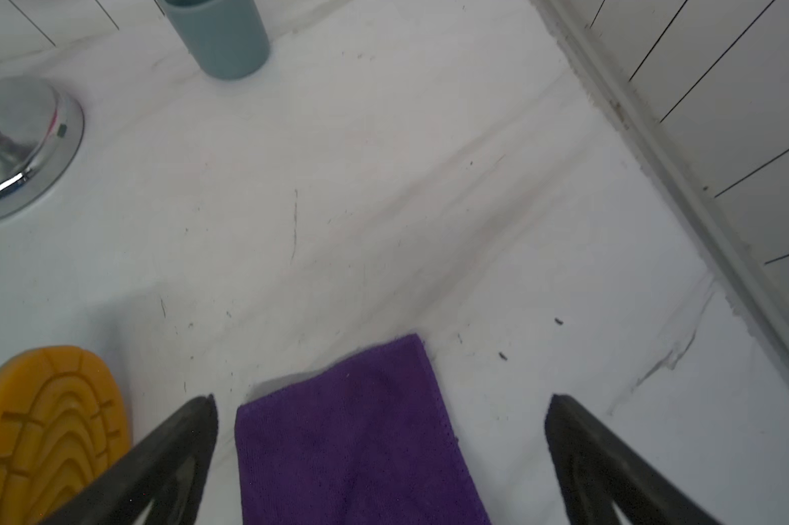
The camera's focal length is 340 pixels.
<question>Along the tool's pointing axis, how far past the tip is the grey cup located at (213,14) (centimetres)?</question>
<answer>26.3 cm from the fingertips.</answer>
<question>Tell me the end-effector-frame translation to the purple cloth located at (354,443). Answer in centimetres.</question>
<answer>Go 1.7 cm to the left, 10.7 cm down and 6.0 cm forward.</answer>
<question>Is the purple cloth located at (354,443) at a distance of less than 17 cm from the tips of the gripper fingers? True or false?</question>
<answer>true</answer>
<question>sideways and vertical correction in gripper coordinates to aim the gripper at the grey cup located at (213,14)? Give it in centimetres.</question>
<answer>In the gripper's own frame, pointing the fingers straight at the grey cup located at (213,14) calls for a shift of 14.4 cm to the left and 10.7 cm up.</answer>
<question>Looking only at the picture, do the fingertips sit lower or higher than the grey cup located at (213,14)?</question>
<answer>The fingertips are lower in the picture.</answer>
